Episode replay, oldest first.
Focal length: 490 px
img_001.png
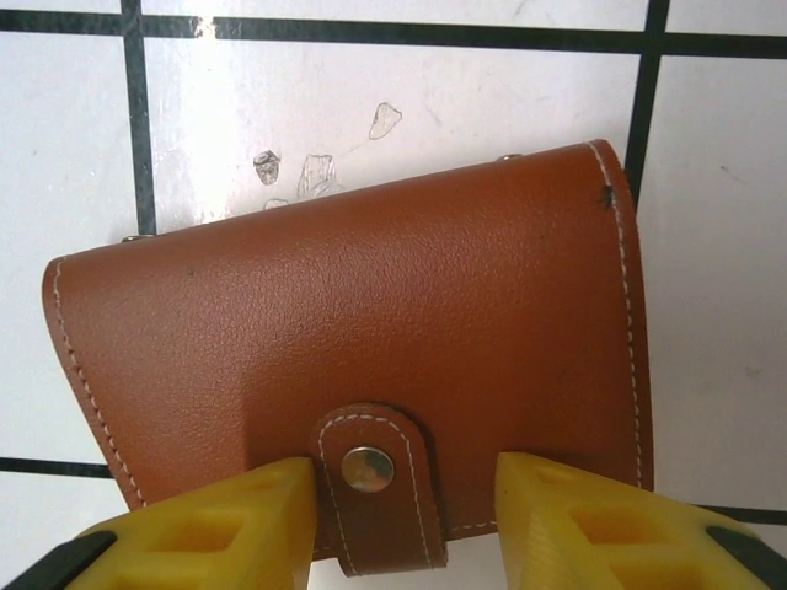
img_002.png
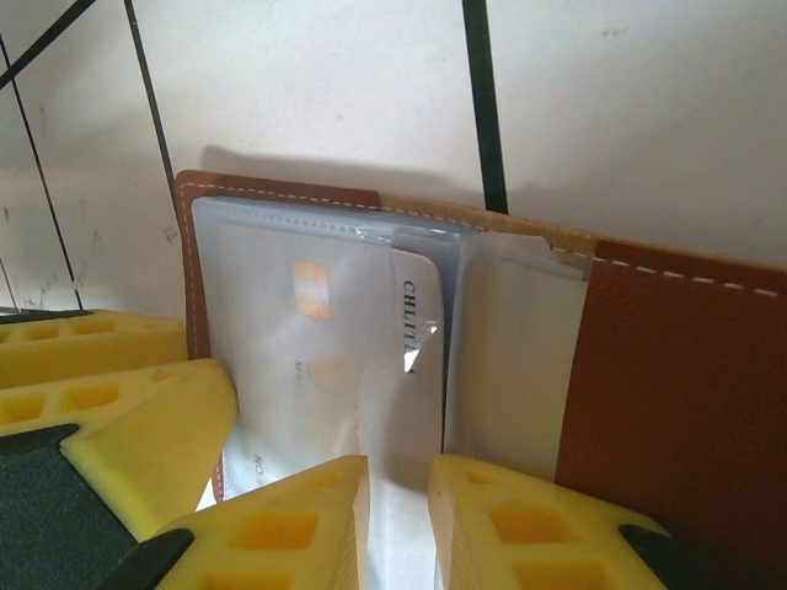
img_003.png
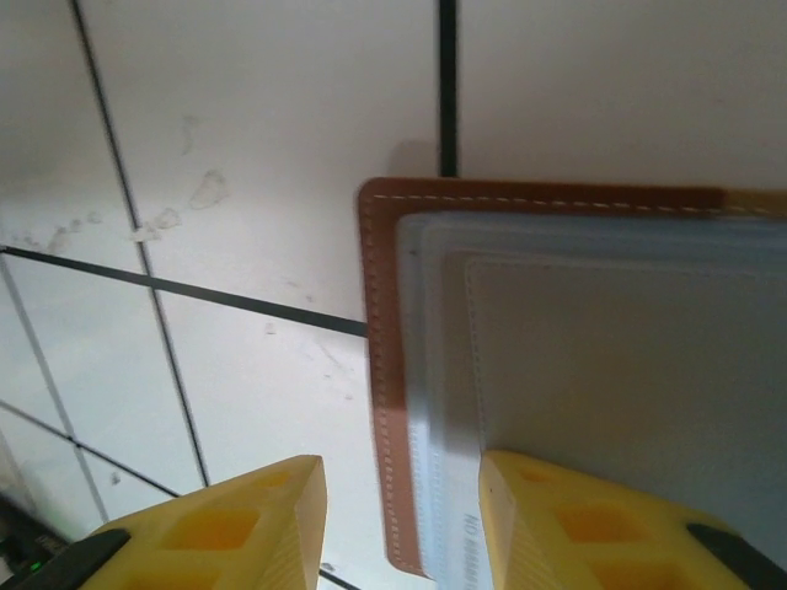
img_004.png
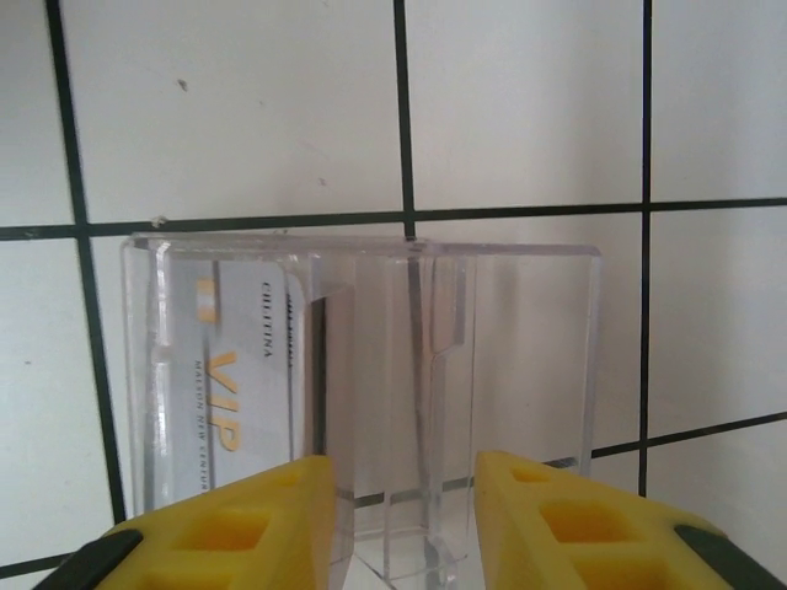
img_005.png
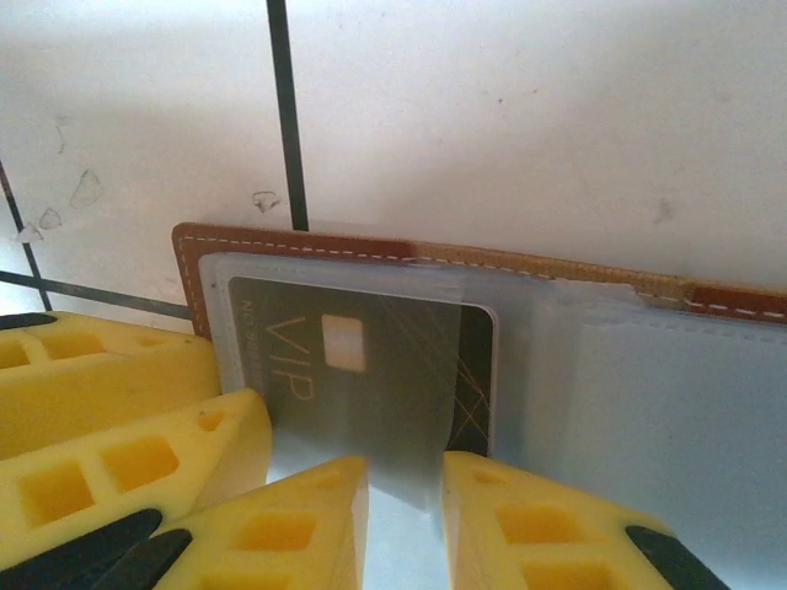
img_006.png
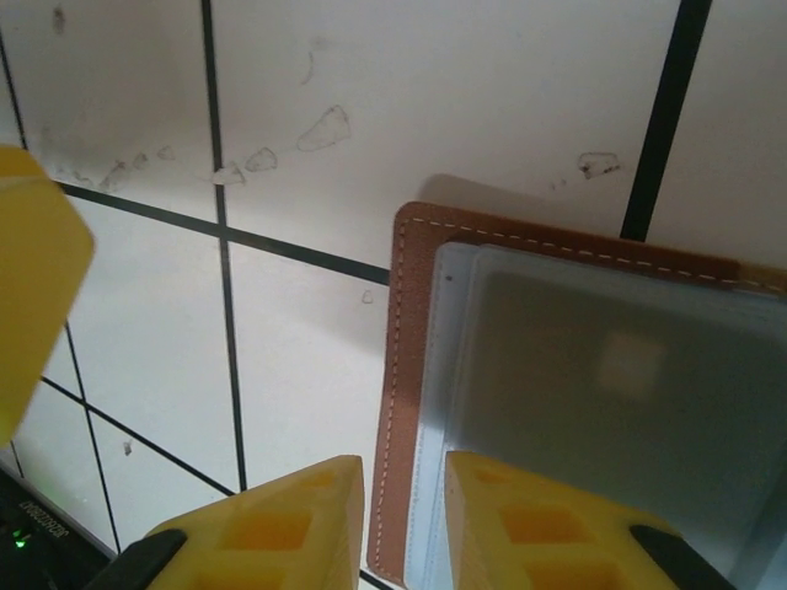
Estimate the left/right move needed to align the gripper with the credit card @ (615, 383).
I'd say 0.036 meters to the right.
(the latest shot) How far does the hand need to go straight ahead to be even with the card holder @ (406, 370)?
Roughly 0.023 meters ahead of the tips.
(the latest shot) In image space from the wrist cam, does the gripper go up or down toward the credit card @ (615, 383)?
Up from the camera's view.
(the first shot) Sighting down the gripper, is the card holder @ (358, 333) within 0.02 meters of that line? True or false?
False.
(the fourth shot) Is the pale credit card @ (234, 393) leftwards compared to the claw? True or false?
True.
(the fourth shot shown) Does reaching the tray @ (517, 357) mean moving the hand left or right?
Right!
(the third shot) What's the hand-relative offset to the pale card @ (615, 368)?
I'd say 0.033 meters to the right, 0.029 meters up and 0.005 meters back.
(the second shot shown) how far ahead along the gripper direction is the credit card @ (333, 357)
0.014 meters or so.
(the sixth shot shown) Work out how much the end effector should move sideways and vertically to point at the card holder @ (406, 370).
0.001 meters to the right and 0.009 meters up.
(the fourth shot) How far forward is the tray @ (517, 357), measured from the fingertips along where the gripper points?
About 0.088 meters along the axis.
